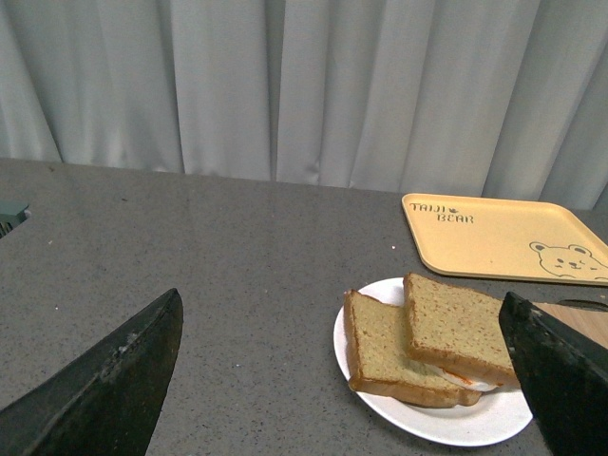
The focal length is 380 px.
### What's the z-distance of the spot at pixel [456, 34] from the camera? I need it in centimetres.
roughly 57.0 cm

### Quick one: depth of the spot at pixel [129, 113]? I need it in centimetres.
roughly 68.2 cm

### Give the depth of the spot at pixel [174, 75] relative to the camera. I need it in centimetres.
roughly 65.8 cm

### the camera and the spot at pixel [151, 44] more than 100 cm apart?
nope

